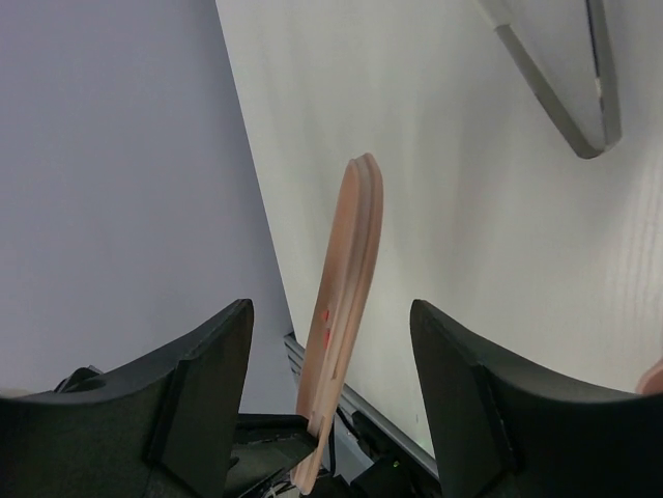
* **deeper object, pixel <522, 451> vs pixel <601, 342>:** Pixel <601, 342>
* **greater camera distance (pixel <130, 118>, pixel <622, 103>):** Pixel <130, 118>
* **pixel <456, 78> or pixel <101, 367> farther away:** Pixel <101, 367>
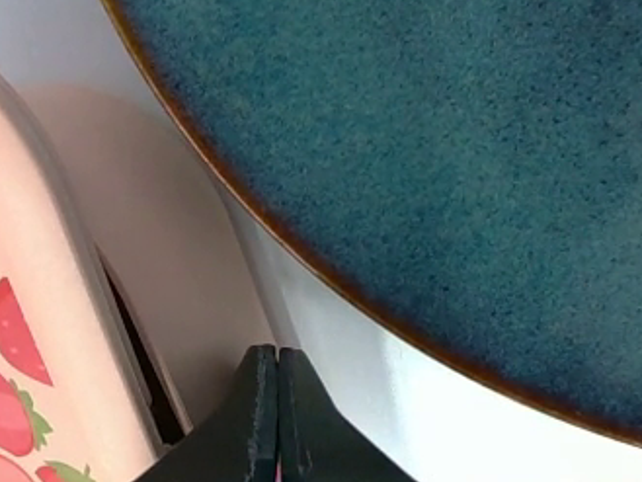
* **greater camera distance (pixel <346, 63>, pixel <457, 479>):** Pixel <457, 479>
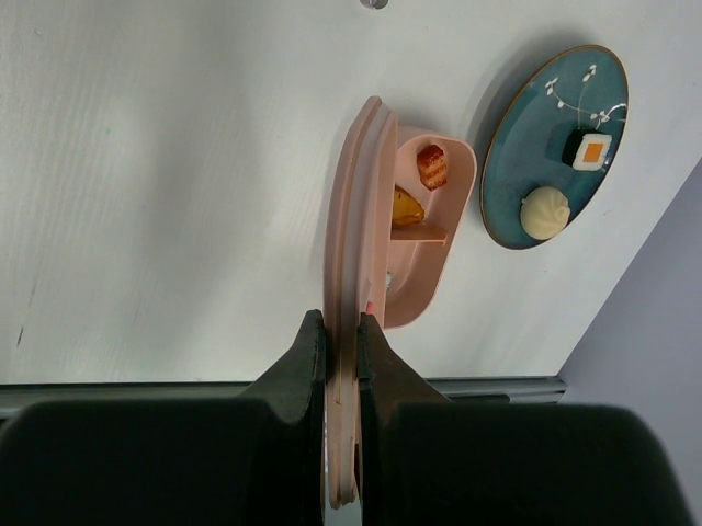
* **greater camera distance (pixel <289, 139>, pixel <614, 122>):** Pixel <614, 122>
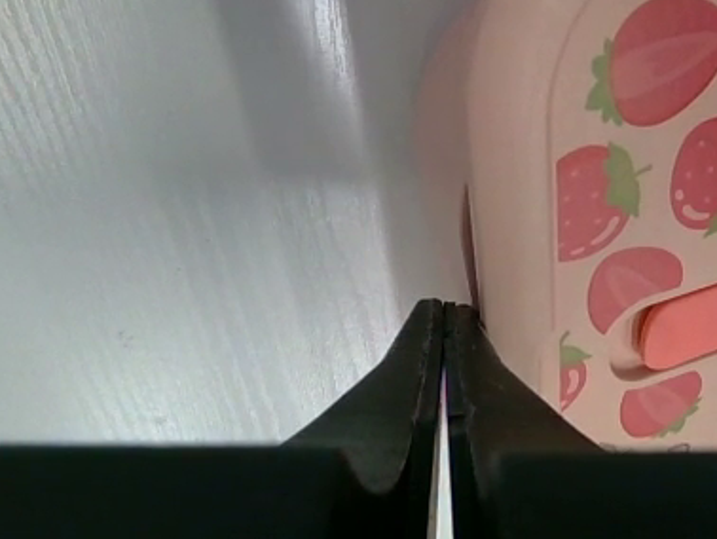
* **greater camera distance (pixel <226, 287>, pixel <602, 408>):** Pixel <226, 287>
